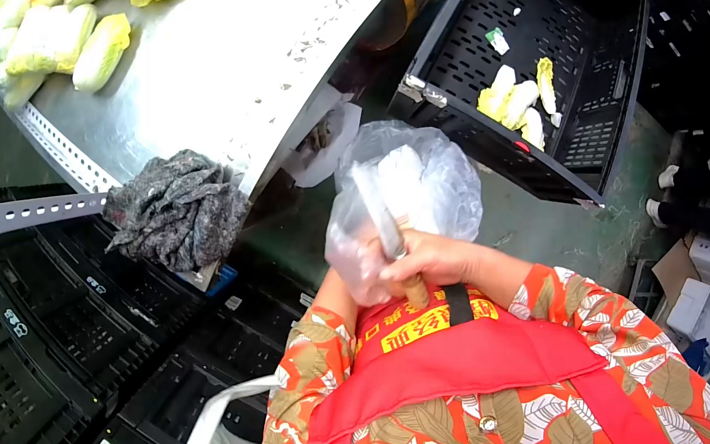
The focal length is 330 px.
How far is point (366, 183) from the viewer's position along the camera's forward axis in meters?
0.299

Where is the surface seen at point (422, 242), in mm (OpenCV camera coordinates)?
(72, 22, 344)

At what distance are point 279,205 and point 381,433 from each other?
2.274ft

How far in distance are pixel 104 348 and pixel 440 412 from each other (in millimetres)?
509

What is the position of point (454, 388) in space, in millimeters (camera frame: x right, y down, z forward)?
(67, 114, 196)

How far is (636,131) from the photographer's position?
1007 millimetres

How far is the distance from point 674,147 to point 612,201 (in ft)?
1.576

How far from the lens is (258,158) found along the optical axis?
0.404 meters

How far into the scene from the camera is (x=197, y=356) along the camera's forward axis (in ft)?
1.635

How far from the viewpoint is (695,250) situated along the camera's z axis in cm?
84.0

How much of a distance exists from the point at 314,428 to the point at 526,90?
2.274 ft

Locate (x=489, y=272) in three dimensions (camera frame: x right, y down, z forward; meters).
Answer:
(0.150, 0.056, 0.342)

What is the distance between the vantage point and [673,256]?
889mm

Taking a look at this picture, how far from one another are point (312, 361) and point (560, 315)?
0.915ft

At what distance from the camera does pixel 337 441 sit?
0.199 meters

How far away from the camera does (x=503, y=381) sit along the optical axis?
7.55 inches

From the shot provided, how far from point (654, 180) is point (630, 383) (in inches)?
60.80

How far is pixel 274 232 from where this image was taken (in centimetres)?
111.5
